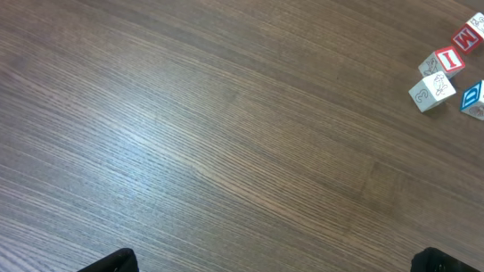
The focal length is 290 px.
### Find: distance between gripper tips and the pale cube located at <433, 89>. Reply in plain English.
The gap from the gripper tips to the pale cube located at <433, 89> is around 29.6 centimeters.

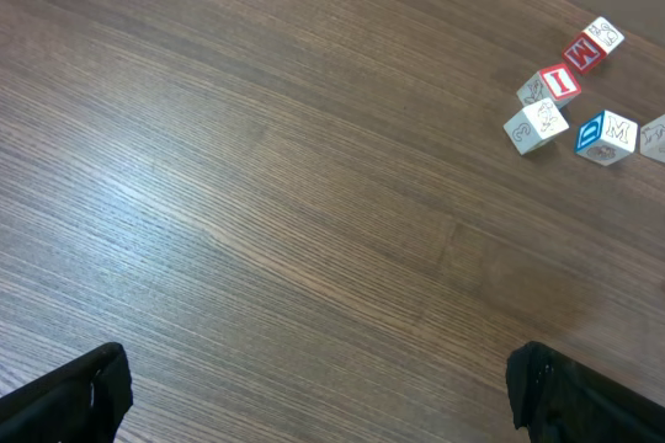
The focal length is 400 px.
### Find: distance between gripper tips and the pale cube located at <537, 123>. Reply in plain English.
The gap from the gripper tips to the pale cube located at <537, 123> is around 29.9 centimeters.

